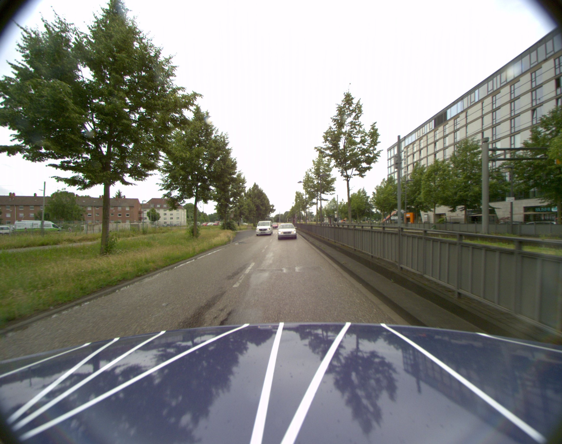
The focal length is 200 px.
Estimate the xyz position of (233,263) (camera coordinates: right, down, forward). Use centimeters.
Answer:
(-208, 169, 843)

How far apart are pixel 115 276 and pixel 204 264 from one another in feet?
10.1

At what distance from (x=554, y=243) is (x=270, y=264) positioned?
12.9 meters

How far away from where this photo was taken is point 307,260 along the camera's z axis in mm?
8575

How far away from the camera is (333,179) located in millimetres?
19999

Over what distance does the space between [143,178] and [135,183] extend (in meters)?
0.58

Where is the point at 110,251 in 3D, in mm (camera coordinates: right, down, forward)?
(-8677, 1393, 9955)

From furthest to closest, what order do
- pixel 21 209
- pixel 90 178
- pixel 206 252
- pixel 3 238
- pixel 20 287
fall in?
pixel 21 209, pixel 3 238, pixel 206 252, pixel 90 178, pixel 20 287

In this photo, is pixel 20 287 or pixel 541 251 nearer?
pixel 20 287

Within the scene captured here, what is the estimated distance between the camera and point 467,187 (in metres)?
27.2

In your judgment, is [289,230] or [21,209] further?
[21,209]

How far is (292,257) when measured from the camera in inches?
365

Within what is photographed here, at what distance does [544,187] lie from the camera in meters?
19.6

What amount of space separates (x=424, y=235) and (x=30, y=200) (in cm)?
12350

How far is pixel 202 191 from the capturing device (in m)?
17.7

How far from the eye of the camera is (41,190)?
33437 mm

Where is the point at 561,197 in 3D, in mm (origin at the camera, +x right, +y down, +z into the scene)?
(26677, -2561, 18834)

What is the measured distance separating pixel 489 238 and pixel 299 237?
14113 mm

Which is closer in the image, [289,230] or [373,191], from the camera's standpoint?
[289,230]

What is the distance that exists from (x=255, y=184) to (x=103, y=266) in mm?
54107

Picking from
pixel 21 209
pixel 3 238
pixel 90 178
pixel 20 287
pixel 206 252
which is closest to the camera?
pixel 20 287

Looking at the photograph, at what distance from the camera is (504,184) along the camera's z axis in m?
26.0

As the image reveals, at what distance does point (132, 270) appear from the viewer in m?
6.71
